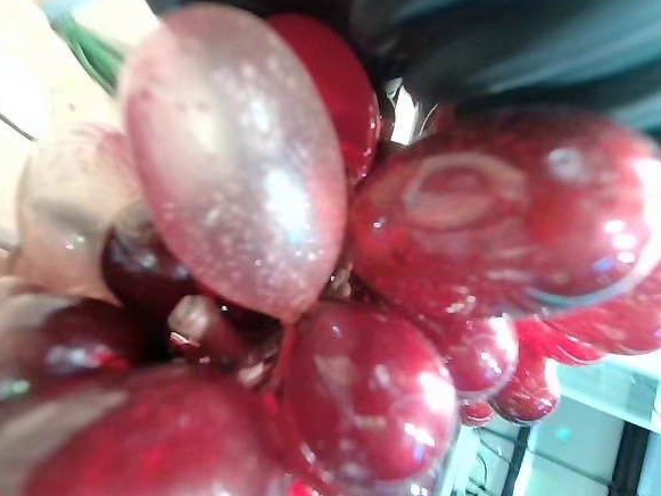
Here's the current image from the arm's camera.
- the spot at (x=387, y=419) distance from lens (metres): 0.054
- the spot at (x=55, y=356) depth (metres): 0.058
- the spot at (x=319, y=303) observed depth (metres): 0.064
